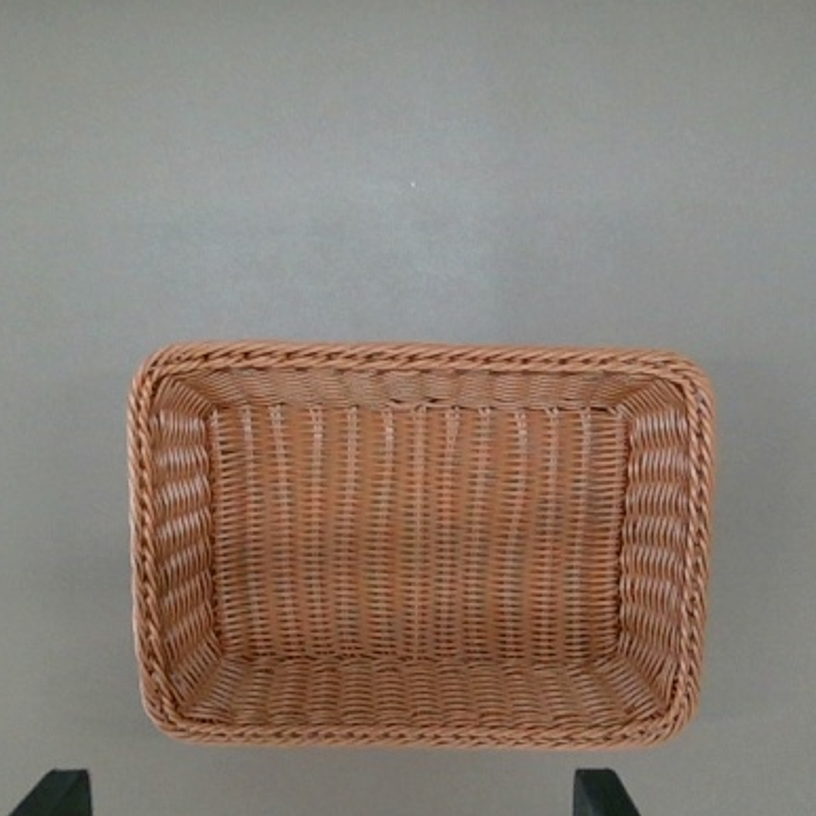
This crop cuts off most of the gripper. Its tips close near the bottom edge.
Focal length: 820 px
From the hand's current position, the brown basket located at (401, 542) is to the right.
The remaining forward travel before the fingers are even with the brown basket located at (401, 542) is 38cm.
